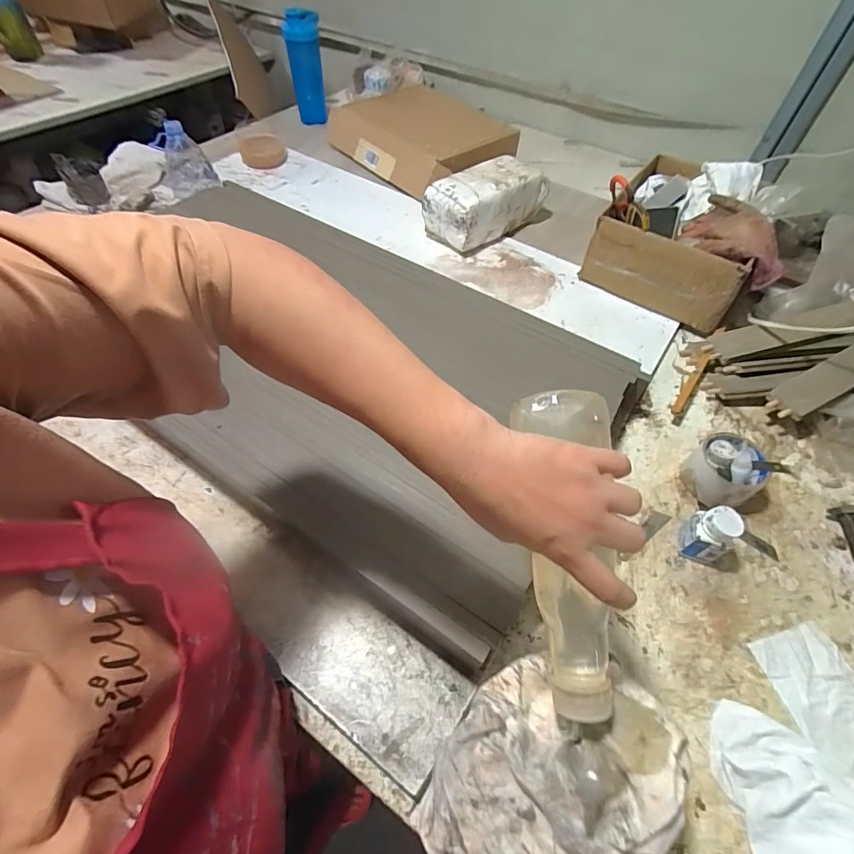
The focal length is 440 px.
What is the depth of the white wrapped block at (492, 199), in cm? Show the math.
Edge pixels: (424, 229), (546, 177)
True size: about 26.0 cm
Size in the image = sqrt((546 - 424)^2 + (229 - 177)^2) = 133 px
Distance from the camera = focal length * true size / size in the image = 440 * 26.0 / 133 = 86.0 cm
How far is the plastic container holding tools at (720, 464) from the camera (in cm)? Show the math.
Edge pixels: (680, 471), (769, 471)
True size: about 11.4 cm
Size in the image = 769 - 680 = 89 px
Distance from the camera = focal length * true size / size in the image = 440 * 11.4 / 89 = 56.4 cm
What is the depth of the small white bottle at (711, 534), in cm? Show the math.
Edge pixels: (678, 534), (744, 534)
True size: about 7.6 cm
Size in the image = 744 - 678 = 66 px
Distance from the camera = focal length * true size / size in the image = 440 * 7.6 / 66 = 50.7 cm
